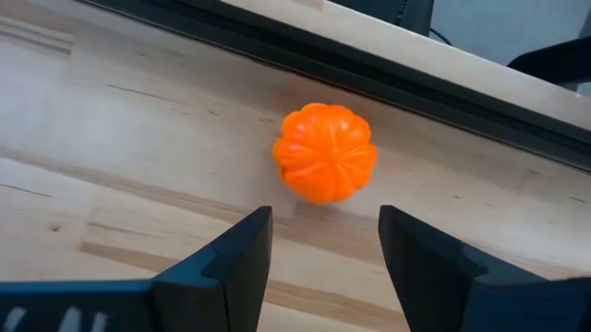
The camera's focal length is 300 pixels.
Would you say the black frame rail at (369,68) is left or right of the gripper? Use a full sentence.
To bring the tool in line with the black frame rail at (369,68), nudge it right.
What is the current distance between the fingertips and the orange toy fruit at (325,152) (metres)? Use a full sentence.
The orange toy fruit at (325,152) is located 0.044 m from the end effector's fingertips.
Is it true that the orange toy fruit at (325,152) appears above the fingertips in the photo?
Yes.
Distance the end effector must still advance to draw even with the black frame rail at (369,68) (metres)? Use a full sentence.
Moving straight along its axis, the tool tip reaches the level of the black frame rail at (369,68) after 0.084 m.
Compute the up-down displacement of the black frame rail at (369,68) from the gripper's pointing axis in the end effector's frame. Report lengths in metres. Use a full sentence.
In the gripper's frame, the black frame rail at (369,68) sits relative to its pointing line, up or down, at 0.049 m up.
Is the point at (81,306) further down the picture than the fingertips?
Yes.
